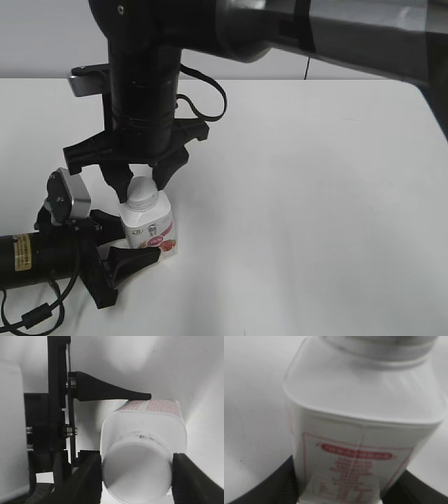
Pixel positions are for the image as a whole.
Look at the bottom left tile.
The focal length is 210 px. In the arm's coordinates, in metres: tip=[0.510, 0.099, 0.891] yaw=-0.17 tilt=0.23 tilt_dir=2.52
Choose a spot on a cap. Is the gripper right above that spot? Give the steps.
Cap: at (136, 475)
Going straight down, the gripper lands at: (138, 469)
Offset right in the image ≈ 0.001 m
Offset up in the image ≈ 0.001 m
Image right, in the arm's axes = (cos(yaw), sin(yaw)) = (cos(-0.17), sin(-0.17)) = (0.986, -0.169)
Image up, in the arm's axes = (-sin(yaw), cos(yaw)) = (0.169, 0.986)
Move = offset right × image right + offset up × image up = 0.001 × (0.986, -0.169) + 0.001 × (0.169, 0.986) = (0.001, 0.001) m
Target = tip + move = (0.510, 0.099) + (0.001, 0.001) = (0.511, 0.100) m
Length of the move = √(0.001² + 0.001²) = 0.001 m
Lined up (within 0.02 m)? 0.001 < 0.02, so yes
